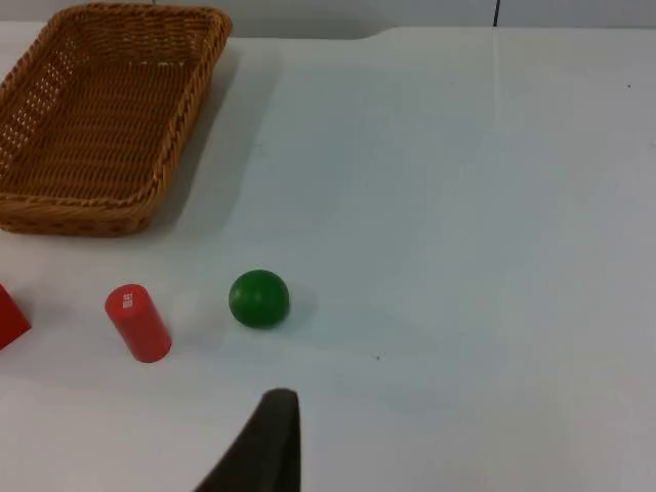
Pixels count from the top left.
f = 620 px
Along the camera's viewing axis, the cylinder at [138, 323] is 0.415m out.
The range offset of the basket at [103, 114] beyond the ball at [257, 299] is 0.191m.
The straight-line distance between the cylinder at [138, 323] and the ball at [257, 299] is 0.081m.
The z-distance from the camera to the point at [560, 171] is 0.554m.
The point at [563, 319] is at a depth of 0.456m.
